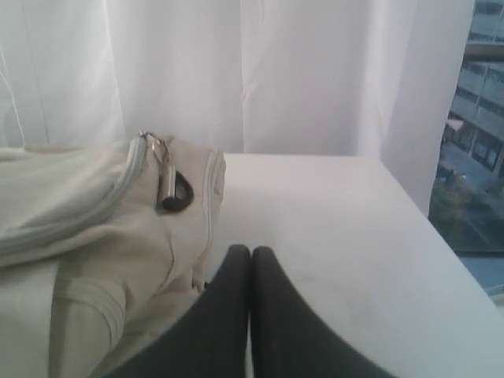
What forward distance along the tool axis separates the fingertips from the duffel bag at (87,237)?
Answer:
127 mm
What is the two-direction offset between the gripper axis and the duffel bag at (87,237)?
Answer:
left 106 mm, down 59 mm
